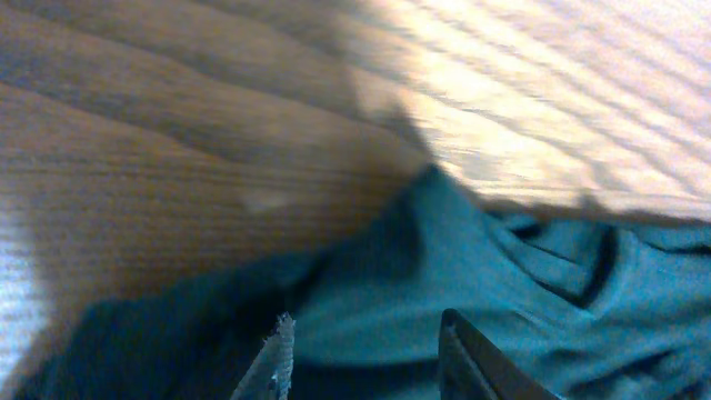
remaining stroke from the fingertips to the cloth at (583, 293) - 7.1 centimetres
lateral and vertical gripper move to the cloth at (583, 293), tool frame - 11.4 centimetres right and 4.9 centimetres down
